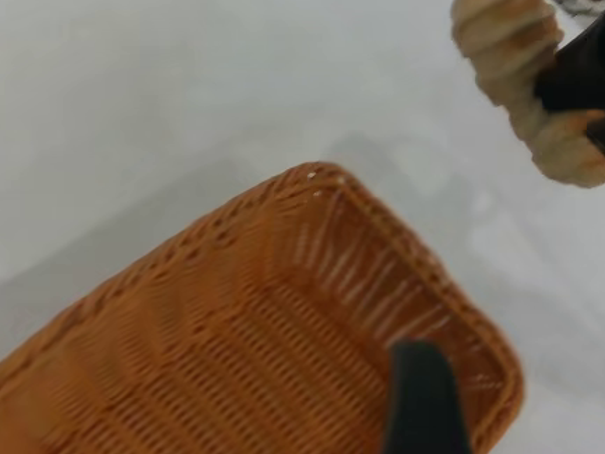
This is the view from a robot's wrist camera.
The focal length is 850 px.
The camera's distance to point (x=14, y=147) comes out to 54.5 cm.
The camera sees point (x=489, y=145) at a depth of 69.4 cm.
When point (x=238, y=207) and point (x=382, y=17) are compared by distance to the camera, the closer is point (x=238, y=207).
Comparing point (x=16, y=383) and point (x=488, y=152), the more distant object is point (x=488, y=152).
By my estimate, point (x=207, y=18) is 66.1 cm from the camera.
